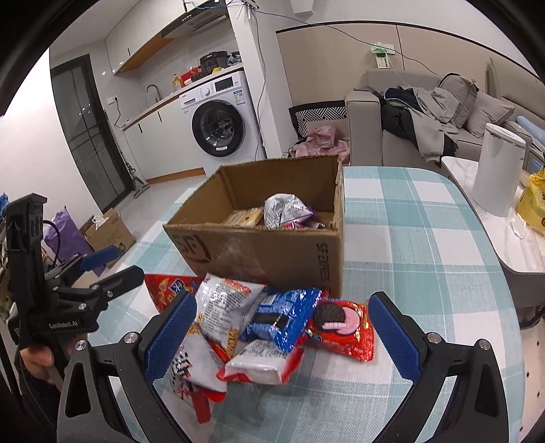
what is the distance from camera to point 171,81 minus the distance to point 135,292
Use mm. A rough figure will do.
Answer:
1461 mm
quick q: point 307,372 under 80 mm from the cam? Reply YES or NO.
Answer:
NO
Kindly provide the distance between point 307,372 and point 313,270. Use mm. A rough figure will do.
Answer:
100 mm
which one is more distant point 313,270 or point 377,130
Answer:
point 377,130
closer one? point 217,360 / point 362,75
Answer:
point 217,360
